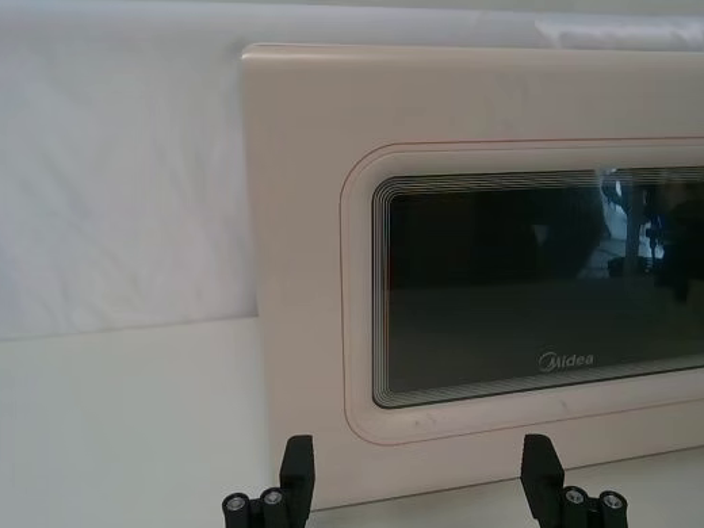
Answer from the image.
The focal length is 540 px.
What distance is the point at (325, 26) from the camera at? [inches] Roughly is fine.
19
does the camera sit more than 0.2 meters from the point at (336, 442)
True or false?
True.
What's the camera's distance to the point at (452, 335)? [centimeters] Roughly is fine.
27
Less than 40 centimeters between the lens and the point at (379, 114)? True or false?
True.
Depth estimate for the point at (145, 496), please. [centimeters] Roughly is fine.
34
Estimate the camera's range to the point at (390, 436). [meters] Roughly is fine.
0.29
